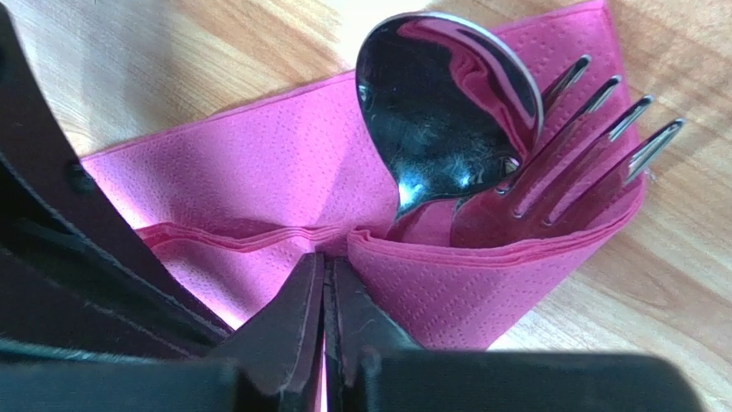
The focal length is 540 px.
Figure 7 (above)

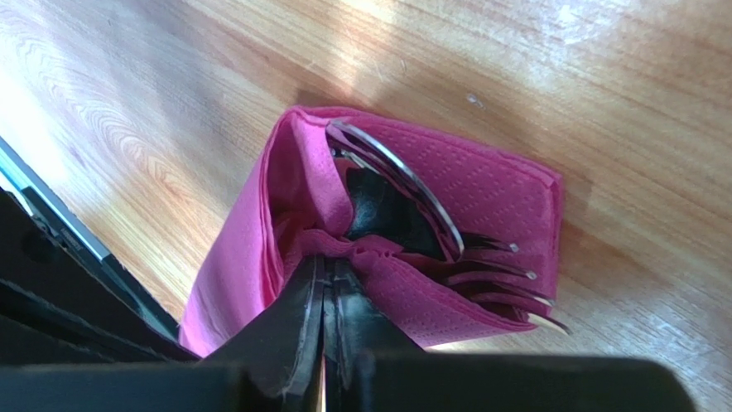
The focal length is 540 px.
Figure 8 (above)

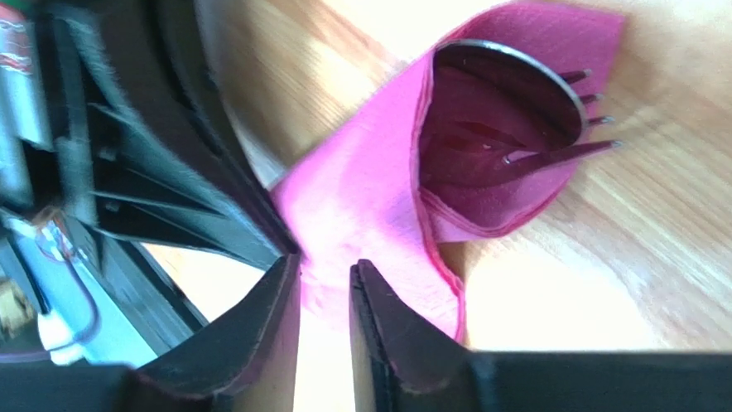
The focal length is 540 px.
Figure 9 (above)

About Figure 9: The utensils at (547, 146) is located 0.067 m from the end effector's fingertips.
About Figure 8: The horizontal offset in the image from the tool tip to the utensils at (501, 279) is 0.037 m right.
